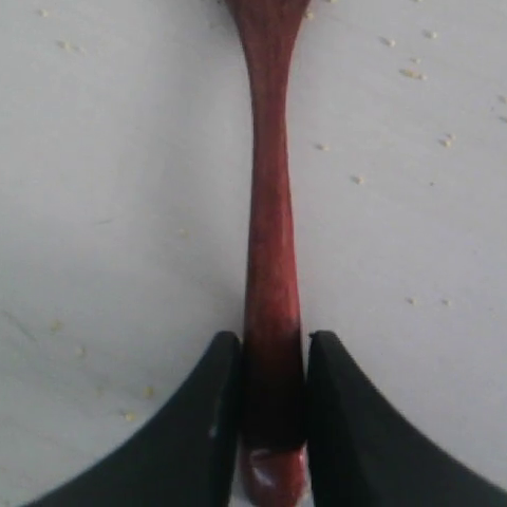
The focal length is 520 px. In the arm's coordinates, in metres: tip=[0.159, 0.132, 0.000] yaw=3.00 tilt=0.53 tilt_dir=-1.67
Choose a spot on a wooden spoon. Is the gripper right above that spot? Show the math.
Wooden spoon: at (274, 406)
Spot straight below the gripper: (275, 369)
Error right in the picture ≈ 0.000 m
Error up in the picture ≈ -0.006 m
Picture right, in the arm's axes = (cos(yaw), sin(yaw)) = (cos(3.00), sin(3.00)) = (-0.990, 0.141)
Picture up, in the arm's axes = (-sin(yaw), cos(yaw)) = (-0.141, -0.990)
Move = error right × picture right + error up × picture up = 0.000 × (-0.990, 0.141) + (-0.006) × (-0.141, -0.990) = (0.001, 0.006) m
Goal = tip + move = (0.159, 0.132) + (0.001, 0.006) = (0.160, 0.138) m
Length of the move = √(0.001² + 0.006²) = 0.006 m
Lined up (within 0.02 m)? 0.006 < 0.02, so yes
